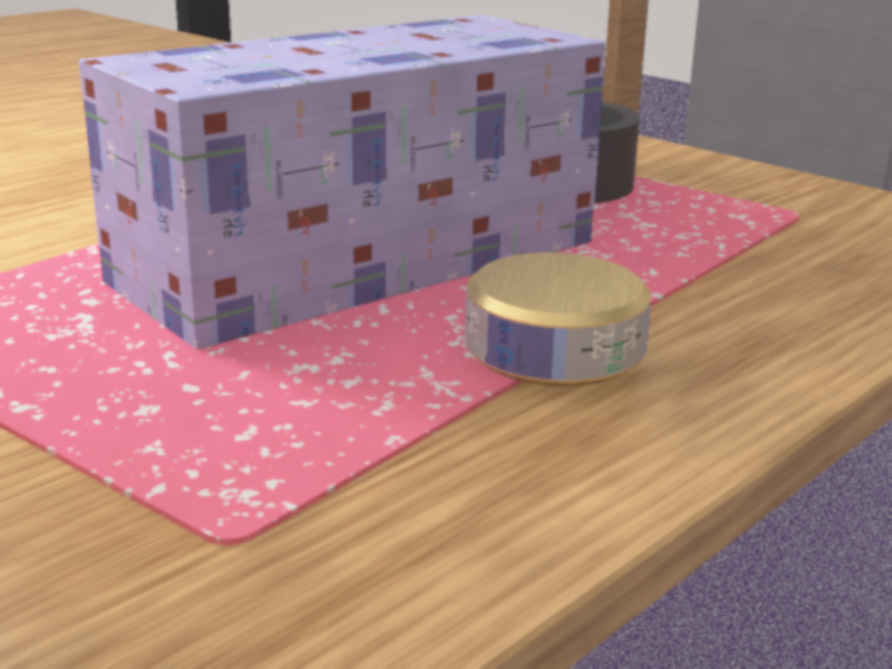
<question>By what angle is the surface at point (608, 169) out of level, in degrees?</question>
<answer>About 90 deg</answer>
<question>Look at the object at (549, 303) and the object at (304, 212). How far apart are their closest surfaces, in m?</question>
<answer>About 0.055 meters</answer>
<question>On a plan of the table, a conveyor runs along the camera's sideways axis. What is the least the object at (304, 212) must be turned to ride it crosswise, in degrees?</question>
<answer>About 51 deg</answer>
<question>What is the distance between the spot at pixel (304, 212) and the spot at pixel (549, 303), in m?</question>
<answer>About 0.129 meters</answer>
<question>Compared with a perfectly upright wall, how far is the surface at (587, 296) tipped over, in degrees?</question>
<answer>About 90 deg</answer>
